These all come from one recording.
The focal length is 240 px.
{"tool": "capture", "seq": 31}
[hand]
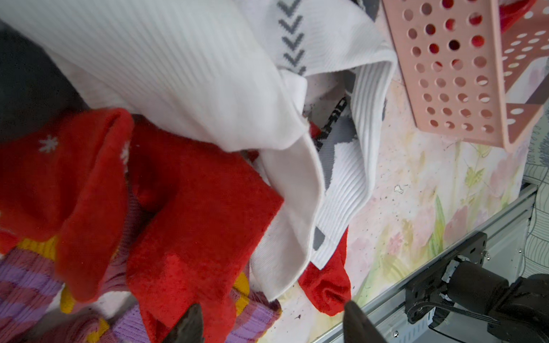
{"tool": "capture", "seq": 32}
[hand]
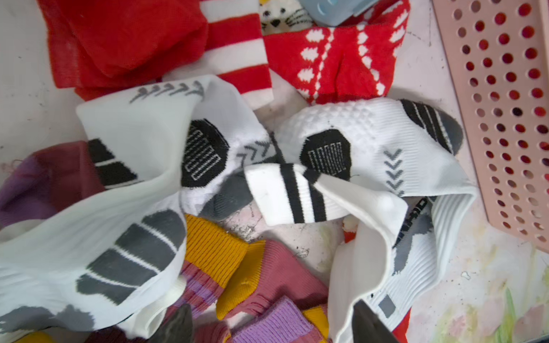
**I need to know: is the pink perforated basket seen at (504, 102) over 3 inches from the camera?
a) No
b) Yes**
b

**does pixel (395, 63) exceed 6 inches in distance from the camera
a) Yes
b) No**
a

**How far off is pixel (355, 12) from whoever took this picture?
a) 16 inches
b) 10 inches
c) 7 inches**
c

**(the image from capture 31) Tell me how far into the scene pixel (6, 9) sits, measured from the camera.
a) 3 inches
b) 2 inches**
a

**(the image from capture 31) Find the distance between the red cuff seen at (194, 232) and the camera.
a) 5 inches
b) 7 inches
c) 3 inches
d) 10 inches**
a

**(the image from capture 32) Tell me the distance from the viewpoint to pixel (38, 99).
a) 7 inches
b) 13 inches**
a

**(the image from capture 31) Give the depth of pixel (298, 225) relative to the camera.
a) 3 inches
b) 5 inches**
b

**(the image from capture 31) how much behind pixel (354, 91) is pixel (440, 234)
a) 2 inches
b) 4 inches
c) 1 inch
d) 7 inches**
d

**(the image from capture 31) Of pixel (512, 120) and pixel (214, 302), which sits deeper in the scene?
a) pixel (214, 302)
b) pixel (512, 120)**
b

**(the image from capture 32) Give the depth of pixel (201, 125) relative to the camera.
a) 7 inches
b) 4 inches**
a

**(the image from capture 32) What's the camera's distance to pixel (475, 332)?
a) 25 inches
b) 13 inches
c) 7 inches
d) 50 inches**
b

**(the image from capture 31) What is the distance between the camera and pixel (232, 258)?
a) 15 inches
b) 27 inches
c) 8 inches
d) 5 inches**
d

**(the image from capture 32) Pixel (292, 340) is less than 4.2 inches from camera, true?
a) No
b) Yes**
a

